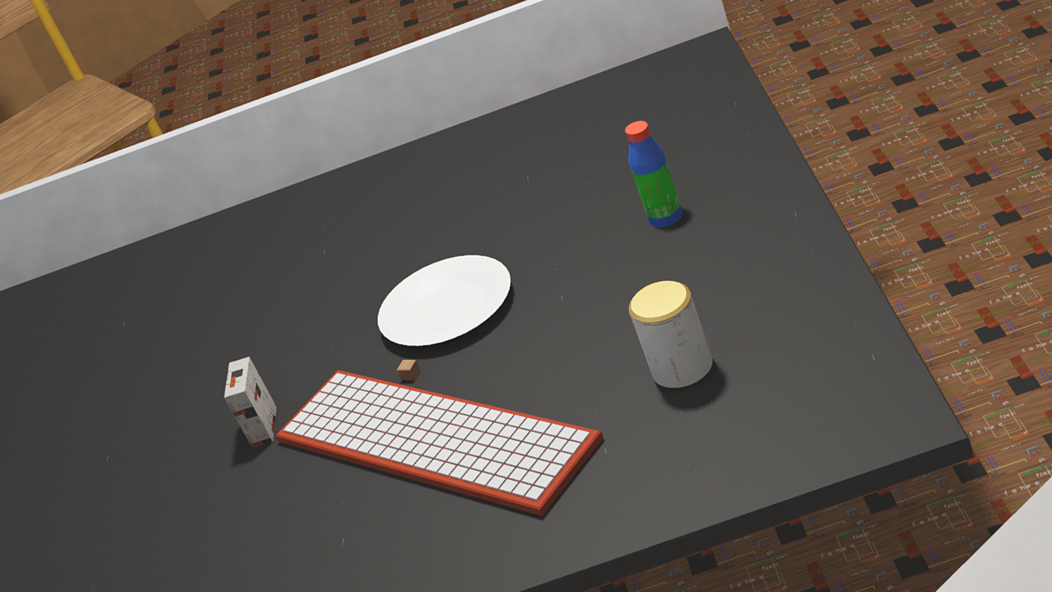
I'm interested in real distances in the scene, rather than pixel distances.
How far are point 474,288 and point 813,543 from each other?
863 millimetres

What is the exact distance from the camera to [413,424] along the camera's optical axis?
200.5cm

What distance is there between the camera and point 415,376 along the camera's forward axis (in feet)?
6.912

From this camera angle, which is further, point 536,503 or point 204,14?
point 204,14

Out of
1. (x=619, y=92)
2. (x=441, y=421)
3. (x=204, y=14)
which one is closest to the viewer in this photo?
(x=441, y=421)

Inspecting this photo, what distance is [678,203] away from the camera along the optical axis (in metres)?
2.195

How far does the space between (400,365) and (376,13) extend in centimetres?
309.4

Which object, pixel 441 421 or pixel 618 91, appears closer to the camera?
pixel 441 421

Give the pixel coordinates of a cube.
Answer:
(409, 370)

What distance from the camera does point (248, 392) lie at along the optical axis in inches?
81.11

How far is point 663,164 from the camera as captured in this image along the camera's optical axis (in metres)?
2.154

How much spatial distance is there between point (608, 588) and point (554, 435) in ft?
3.172

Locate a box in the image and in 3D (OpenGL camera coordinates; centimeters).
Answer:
(250,402), at (-34.7, -13.4, -205.9)

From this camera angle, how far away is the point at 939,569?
260.3cm

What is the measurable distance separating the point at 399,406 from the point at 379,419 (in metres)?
0.030

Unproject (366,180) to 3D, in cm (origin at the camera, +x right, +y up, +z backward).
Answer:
(-25.1, 18.1, -256.7)

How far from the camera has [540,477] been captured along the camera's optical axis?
185.2cm

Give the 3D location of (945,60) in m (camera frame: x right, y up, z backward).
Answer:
(0.972, 0.546, -3.783)

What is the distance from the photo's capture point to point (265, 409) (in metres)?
2.109
